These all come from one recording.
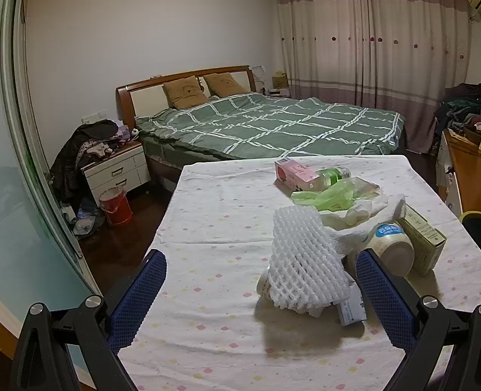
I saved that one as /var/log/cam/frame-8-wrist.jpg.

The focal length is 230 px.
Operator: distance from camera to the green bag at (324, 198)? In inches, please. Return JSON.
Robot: {"result_in": 13.9}
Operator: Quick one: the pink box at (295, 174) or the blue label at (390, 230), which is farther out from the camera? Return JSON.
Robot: {"result": "pink box"}
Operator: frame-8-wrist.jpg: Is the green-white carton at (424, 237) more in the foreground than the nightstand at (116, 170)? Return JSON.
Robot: {"result": true}
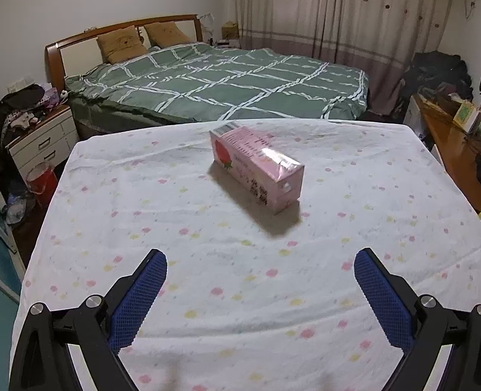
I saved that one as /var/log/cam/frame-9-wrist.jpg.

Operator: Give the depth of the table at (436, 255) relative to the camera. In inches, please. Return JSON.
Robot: {"result_in": 7.4}
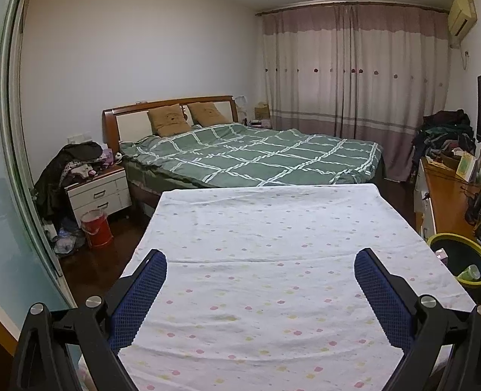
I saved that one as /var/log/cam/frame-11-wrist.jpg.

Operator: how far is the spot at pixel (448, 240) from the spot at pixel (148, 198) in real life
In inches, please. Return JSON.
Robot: {"result_in": 75.1}
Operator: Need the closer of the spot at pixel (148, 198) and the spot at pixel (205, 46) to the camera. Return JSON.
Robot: {"result": "spot at pixel (148, 198)"}
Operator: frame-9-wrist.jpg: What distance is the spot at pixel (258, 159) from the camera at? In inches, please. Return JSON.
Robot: {"result_in": 9.1}
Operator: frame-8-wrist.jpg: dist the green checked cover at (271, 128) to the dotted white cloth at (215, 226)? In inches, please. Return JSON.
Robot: {"result_in": 51.8}
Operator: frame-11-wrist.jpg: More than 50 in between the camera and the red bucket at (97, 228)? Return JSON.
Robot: {"result": true}
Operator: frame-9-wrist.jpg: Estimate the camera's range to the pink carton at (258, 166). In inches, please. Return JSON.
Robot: {"result_in": 9.0}
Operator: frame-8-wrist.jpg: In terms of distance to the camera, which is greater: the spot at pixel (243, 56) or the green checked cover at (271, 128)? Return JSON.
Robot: {"result": "spot at pixel (243, 56)"}
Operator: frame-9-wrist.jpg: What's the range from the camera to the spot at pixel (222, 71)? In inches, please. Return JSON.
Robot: {"result_in": 54.8}
